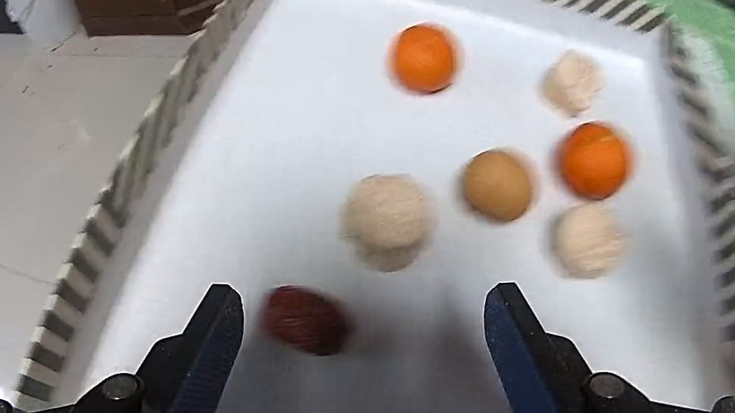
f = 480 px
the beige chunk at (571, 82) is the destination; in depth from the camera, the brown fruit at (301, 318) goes farther
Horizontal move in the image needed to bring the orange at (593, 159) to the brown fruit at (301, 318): left.
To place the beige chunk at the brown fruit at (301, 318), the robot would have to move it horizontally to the left in the image.
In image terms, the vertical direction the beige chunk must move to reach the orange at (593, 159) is down.
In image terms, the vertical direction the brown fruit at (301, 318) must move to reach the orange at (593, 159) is up.
